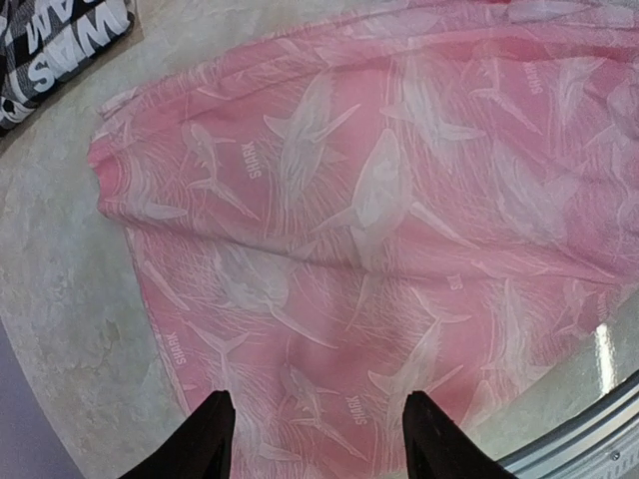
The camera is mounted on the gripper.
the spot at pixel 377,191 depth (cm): 21.6
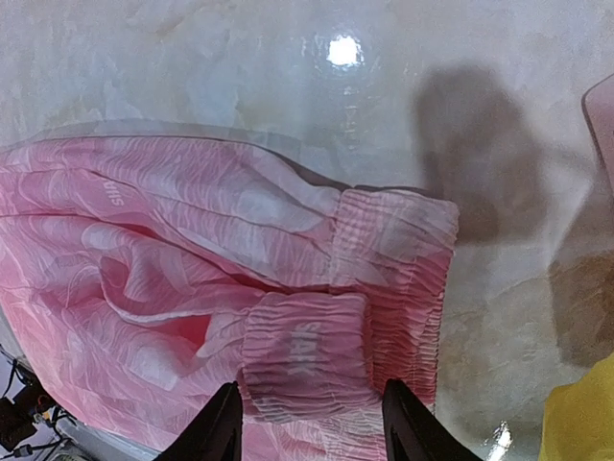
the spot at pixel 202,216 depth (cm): 12.2
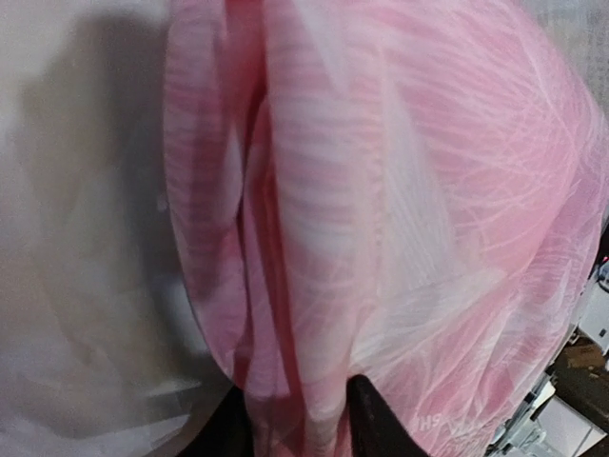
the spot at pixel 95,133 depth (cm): 5.2
